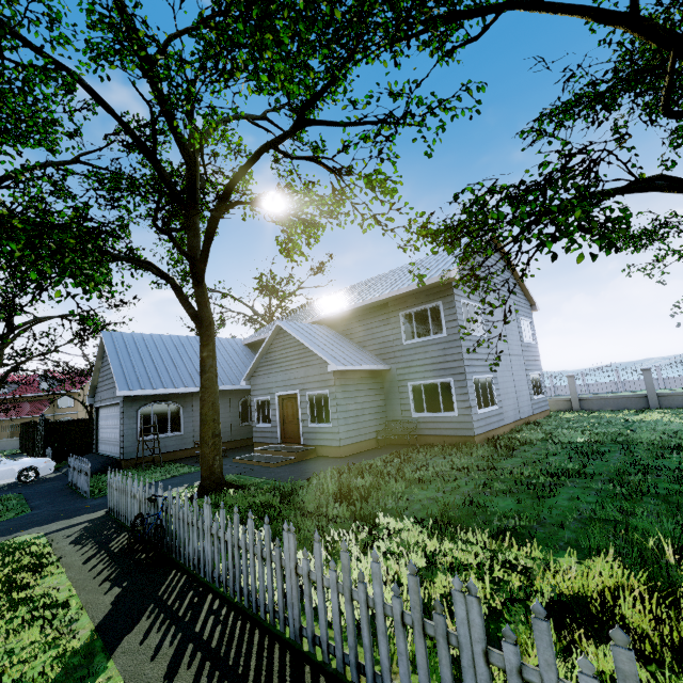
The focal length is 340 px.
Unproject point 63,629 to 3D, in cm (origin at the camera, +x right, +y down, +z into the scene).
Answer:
(-336, 348, 413)

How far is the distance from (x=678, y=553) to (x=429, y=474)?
200 inches

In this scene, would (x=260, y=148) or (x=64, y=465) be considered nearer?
(x=260, y=148)

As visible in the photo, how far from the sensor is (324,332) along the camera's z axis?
1619 cm

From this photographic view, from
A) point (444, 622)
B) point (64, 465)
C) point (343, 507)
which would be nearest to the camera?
point (444, 622)

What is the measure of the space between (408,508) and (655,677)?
4.22 meters

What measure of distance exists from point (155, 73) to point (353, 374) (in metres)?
10.7

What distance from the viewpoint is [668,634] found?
113 inches

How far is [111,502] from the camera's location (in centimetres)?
885

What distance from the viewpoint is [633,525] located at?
5.02m

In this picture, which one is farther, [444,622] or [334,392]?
[334,392]

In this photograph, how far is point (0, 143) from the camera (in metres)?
11.9

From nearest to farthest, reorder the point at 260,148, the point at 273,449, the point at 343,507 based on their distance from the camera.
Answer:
the point at 343,507 → the point at 260,148 → the point at 273,449

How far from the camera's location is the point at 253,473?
37.6ft

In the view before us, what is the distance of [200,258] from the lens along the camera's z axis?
9.95m

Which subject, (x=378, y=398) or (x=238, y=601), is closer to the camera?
(x=238, y=601)

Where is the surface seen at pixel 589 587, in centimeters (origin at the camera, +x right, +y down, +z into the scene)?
(264, 262, 363)

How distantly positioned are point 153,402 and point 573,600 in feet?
54.4

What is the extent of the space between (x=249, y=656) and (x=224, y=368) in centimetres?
1689

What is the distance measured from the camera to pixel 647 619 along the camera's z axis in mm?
2775

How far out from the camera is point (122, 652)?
360 cm

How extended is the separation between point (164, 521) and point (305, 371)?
8.42 meters

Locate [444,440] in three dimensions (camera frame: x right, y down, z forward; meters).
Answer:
(3.92, 3.75, 12.98)
